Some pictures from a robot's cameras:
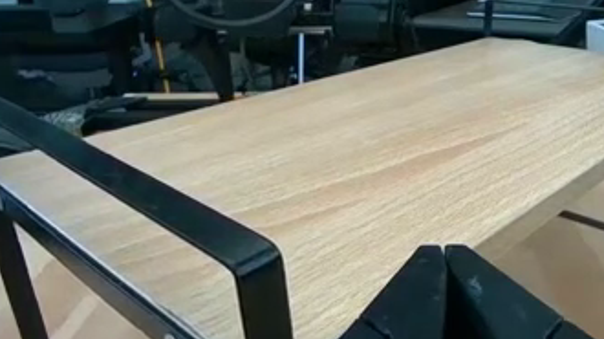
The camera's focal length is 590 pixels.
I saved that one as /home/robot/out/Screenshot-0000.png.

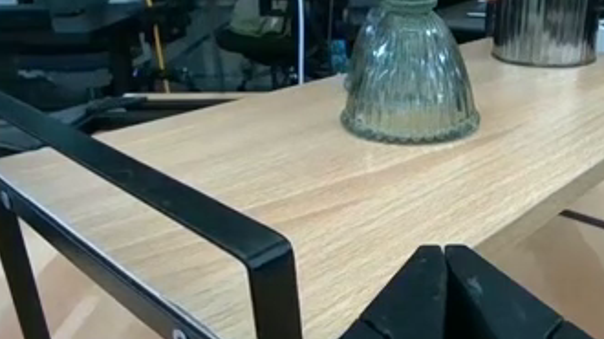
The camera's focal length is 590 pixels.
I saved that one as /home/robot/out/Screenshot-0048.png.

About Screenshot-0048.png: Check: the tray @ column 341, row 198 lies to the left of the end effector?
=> yes
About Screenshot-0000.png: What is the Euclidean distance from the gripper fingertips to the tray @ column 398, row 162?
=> about 13.3 cm
